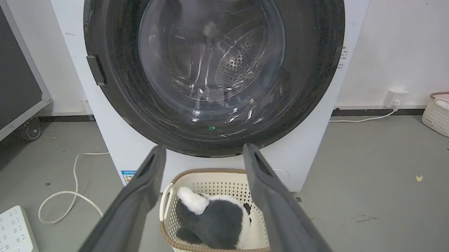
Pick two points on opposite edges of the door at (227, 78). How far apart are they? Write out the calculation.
Physical size ≈ 47.6 cm
Opposite edges: (94, 78), (332, 78)
Size in the image = 332 - 94 = 238 px
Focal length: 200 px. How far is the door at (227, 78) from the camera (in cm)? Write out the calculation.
Distance from the camera = focal length · physical size / size in the image = 200 · 47.6 / 238 = 40.0 cm
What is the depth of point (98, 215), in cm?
64.2
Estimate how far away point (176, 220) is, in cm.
56.0
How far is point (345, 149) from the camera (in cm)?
86.6
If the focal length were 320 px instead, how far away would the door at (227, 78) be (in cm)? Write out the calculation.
Distance from the camera = focal length · physical size / size in the image = 320 · 47.6 / 238 = 64.0 cm
